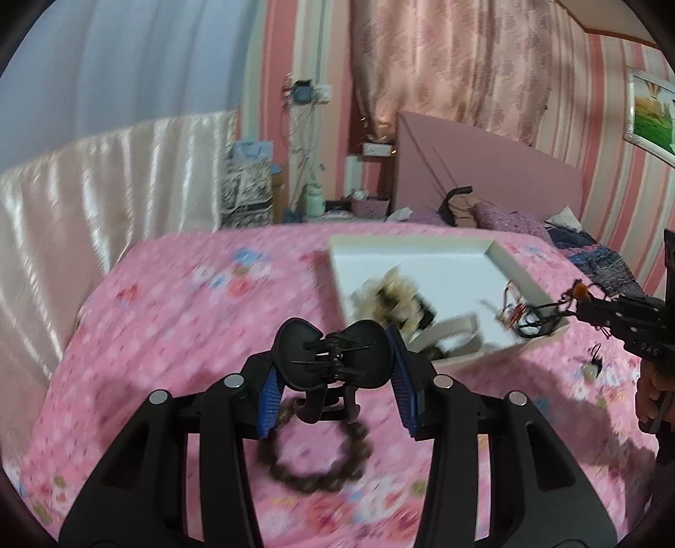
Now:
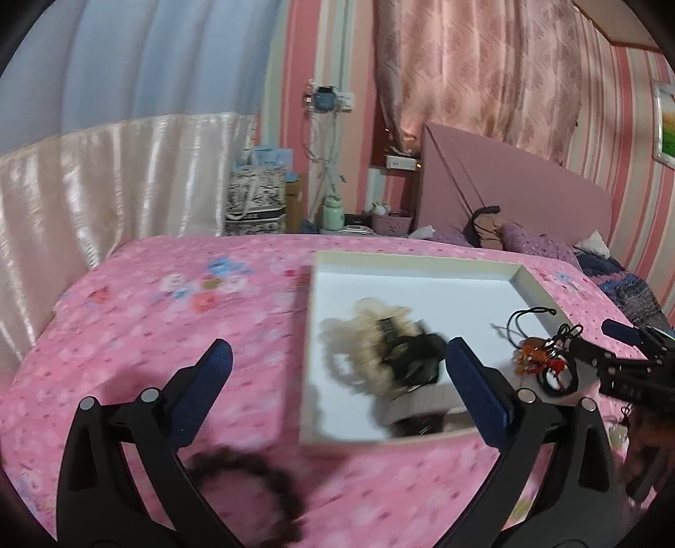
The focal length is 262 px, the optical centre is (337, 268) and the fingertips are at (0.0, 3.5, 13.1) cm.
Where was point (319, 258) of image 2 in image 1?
[332, 243]
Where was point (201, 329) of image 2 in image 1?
[245, 309]
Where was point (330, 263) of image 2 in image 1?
[341, 247]
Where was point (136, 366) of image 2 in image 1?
[193, 350]
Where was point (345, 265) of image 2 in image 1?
[352, 247]
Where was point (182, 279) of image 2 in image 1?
[211, 270]
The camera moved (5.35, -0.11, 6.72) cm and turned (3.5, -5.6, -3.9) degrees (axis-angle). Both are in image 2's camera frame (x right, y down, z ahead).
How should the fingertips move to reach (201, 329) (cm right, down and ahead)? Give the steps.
Match in image 1: (245, 309)
Lens distortion: too large to triangulate
Estimated depth ≈ 23.4 cm
Right of the camera ≈ -13.8 cm
Down from the camera ≈ 6.1 cm
Offset = (right, down, depth) - fingertips = (-13.8, 6.1, 23.4) - (0.0, 3.5, 13.1) = (-13.8, 2.6, 10.3) cm
If I closed now, would that point be between the fingertips? no
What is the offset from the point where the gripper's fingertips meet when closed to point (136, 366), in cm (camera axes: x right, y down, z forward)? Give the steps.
Match in image 1: (193, 350)
Lens distortion: too large to triangulate
Estimated depth ≈ 17.4 cm
Right of the camera ≈ -18.5 cm
Down from the camera ≈ 9.0 cm
Offset = (right, down, depth) - fingertips = (-18.5, 9.0, 17.4) - (0.0, 3.5, 13.1) = (-18.5, 5.5, 4.3) cm
If I closed now, would that point be between the fingertips? no
